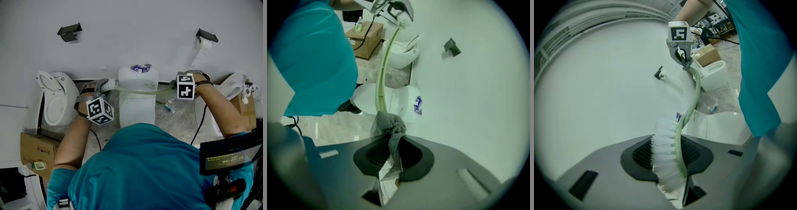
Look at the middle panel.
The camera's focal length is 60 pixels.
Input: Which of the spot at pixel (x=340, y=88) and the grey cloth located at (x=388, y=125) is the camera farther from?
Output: the spot at pixel (x=340, y=88)
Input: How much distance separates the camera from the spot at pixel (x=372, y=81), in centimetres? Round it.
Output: 109 centimetres
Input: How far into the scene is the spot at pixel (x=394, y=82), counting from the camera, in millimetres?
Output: 1247 millimetres
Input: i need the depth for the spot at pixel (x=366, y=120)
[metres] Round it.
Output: 0.99 metres
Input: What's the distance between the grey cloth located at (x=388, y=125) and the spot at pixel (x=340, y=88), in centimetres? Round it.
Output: 28 centimetres
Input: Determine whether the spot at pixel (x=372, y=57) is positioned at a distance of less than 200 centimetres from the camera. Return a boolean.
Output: true
